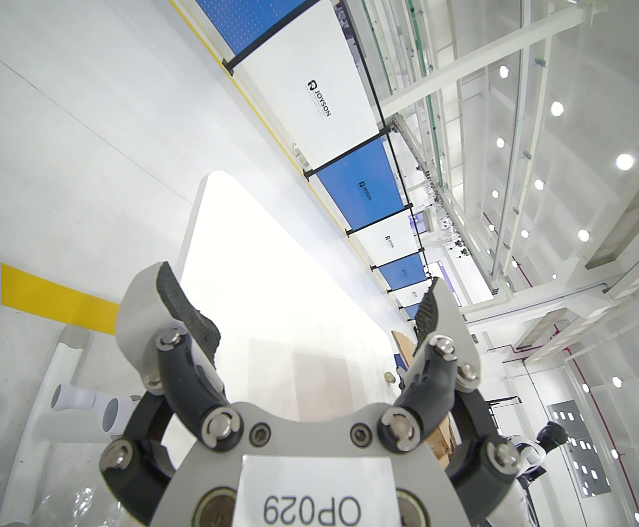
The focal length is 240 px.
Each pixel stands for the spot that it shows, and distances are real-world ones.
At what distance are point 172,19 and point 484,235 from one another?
7.571 meters

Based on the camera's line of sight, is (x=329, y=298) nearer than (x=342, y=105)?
Yes

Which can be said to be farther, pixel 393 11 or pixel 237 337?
pixel 393 11

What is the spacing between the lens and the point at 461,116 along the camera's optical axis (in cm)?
521.2

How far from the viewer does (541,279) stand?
19.417ft

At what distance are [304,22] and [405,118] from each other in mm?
5337

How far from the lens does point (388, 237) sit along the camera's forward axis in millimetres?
4233

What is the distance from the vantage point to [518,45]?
7.462ft

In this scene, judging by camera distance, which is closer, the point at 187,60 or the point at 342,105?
the point at 187,60

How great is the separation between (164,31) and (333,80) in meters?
1.446

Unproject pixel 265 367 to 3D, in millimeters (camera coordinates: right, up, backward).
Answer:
(-51, -113, -274)

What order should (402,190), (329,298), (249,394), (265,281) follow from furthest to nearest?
(402,190) > (329,298) > (265,281) > (249,394)

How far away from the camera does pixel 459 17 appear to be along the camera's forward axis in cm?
372.9

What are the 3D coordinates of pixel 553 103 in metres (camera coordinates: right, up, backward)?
(3.749, 2.562, -3.279)

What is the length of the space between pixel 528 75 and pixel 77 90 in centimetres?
496.2

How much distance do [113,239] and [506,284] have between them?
7.605m

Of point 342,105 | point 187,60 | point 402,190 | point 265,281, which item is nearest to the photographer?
point 265,281

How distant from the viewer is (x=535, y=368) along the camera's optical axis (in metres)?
6.765

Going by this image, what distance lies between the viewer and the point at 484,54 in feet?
7.752

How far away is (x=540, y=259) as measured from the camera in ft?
18.548

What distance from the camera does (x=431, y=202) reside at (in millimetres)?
6331

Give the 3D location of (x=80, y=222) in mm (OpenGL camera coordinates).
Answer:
(-734, 148, -722)

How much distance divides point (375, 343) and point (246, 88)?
8.579ft
